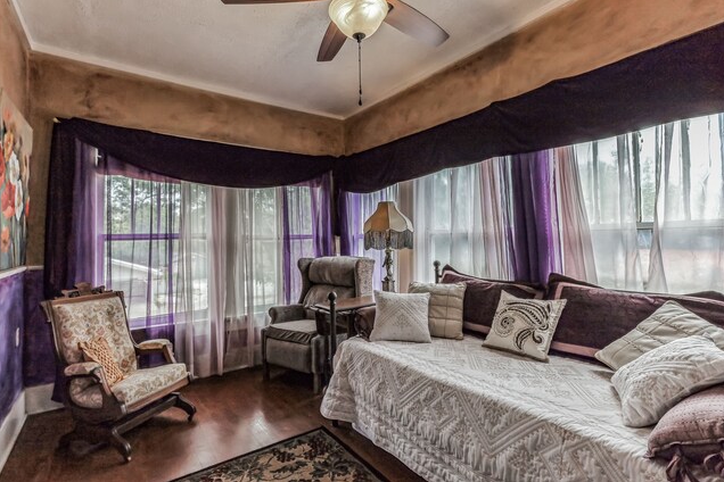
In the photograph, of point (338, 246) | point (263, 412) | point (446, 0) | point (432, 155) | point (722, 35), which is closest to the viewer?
point (722, 35)

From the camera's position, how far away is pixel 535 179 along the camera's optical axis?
254 cm

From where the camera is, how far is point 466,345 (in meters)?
2.33

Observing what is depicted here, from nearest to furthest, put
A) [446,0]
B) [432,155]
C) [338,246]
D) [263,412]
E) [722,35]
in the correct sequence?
[722,35] < [446,0] < [263,412] < [432,155] < [338,246]

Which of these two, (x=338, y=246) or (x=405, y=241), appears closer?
(x=405, y=241)

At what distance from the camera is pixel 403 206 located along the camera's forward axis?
377 centimetres

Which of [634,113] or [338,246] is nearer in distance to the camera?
[634,113]

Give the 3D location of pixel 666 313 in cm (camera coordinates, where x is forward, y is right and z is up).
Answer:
(174, 147, -35)

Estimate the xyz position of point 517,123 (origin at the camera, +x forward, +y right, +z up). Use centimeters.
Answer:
(255, 110, 83)

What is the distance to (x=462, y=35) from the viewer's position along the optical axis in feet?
8.90

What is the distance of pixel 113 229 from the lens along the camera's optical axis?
307cm

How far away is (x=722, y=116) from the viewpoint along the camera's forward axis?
1.83m

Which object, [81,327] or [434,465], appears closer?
[434,465]

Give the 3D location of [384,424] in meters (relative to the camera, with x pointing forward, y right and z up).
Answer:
(2.06, 0.13, -1.04)

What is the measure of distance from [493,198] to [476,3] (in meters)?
1.33

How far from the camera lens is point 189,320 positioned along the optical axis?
11.0 ft

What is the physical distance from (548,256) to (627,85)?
111cm

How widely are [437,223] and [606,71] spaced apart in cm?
168

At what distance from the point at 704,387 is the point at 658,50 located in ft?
5.70

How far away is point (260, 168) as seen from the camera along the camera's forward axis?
376 cm

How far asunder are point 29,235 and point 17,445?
1.43 m

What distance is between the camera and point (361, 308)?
2.74 m

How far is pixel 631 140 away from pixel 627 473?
1.84 meters
